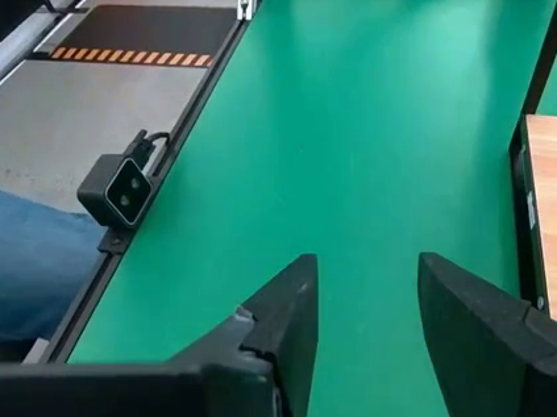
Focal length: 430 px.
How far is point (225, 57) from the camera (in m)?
0.54
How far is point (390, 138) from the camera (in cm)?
41.2
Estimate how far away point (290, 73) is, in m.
0.49
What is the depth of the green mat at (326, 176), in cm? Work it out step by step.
True span ≈ 32.0 cm
Endpoints: (192, 134), (512, 236)
Span in pixels = sqrt((512 - 192)^2 + (236 - 134)^2) = 336 px
Depth = focal length * true span / span in pixels = 430 * 32.0 / 336 = 41.0 cm
